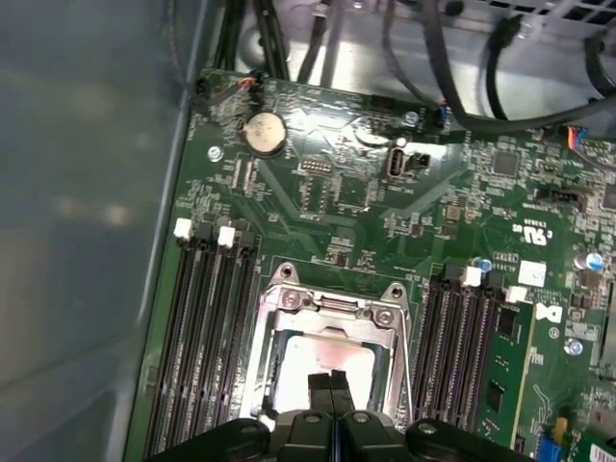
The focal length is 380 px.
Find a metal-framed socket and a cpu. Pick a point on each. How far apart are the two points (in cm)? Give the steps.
Metal-framed socket: pixel (328, 311), depth ≈ 18.5 cm
Cpu: pixel (311, 357), depth ≈ 18.2 cm
Gap across the image ≈ 2.3 cm
Depth gap = 18.5 - 18.2 = 0.3 cm
Straight-line distance = √(gap across the image² + depth gap²) = √(2.3² + 0.3²) = 2.3 cm
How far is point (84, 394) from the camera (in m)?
0.145
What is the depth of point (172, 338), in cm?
18.6
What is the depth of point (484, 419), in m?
0.177
